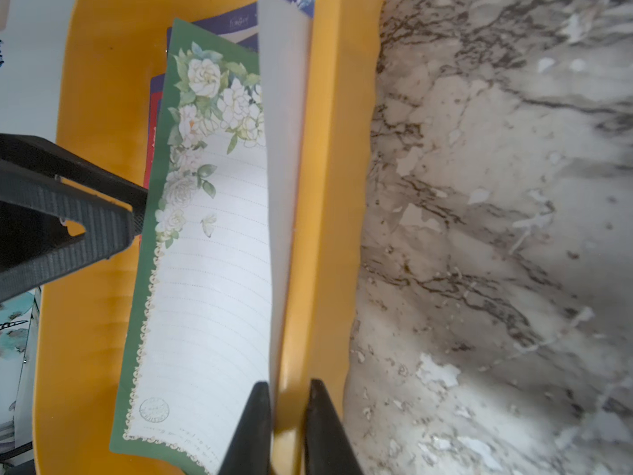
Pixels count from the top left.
distance to the spot at <70, 452> minus distance to the spot at <542, 377> = 0.073 m.
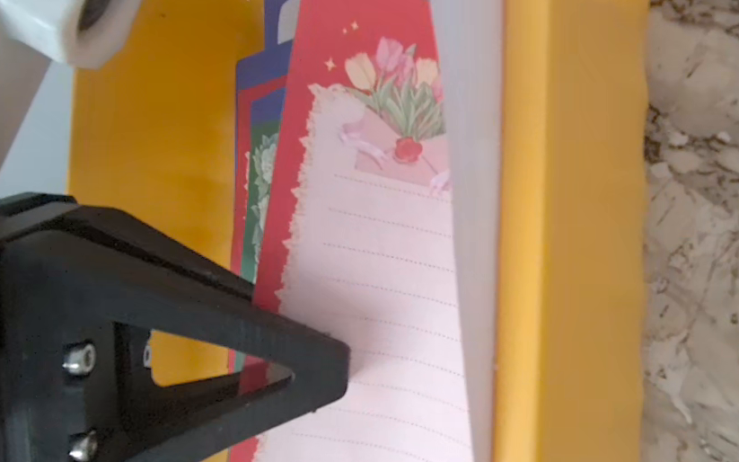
distance to the spot at <326, 95> minus distance to the spot at <49, 22> = 0.032 m.
